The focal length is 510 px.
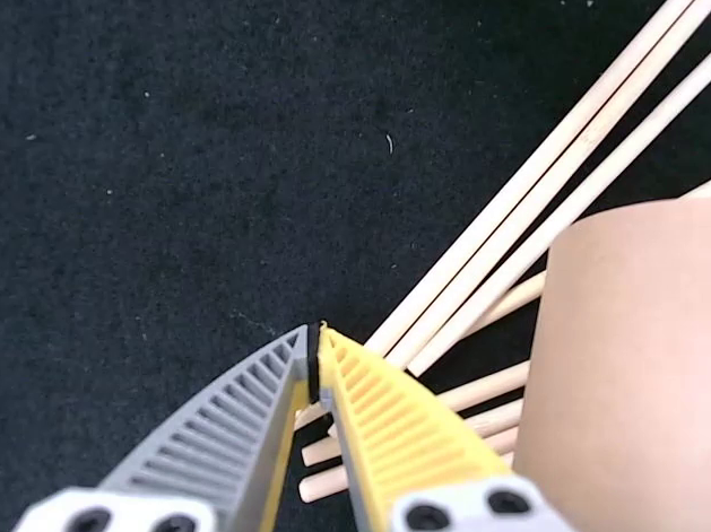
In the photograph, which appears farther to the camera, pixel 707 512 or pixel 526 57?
pixel 526 57

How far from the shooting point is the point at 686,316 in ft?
0.29

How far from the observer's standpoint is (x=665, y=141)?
14.8 cm

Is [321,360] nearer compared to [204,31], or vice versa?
[321,360]

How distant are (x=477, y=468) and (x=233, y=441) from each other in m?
0.04

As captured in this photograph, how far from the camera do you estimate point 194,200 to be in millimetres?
134

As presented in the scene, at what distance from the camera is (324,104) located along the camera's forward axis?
5.46 inches

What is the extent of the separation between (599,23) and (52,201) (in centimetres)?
15.7

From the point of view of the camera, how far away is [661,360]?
3.41 inches

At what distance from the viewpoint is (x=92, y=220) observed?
0.13 m

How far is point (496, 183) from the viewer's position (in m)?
0.14

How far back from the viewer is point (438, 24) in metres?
0.14

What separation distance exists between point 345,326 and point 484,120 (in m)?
0.07

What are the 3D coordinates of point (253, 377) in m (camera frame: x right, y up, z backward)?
(-0.021, -0.023, -0.107)

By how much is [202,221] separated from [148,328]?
0.100 ft

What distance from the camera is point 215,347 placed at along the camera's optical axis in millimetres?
132

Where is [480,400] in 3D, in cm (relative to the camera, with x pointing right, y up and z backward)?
(3.3, -3.5, -13.7)

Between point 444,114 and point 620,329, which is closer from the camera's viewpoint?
point 620,329

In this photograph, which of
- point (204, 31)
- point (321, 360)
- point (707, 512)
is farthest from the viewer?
point (204, 31)

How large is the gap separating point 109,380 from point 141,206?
0.148ft

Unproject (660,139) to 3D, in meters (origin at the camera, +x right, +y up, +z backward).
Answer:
(0.086, 0.036, -0.148)

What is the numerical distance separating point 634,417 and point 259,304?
8.7 cm

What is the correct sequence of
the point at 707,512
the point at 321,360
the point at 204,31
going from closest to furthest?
the point at 707,512 < the point at 321,360 < the point at 204,31
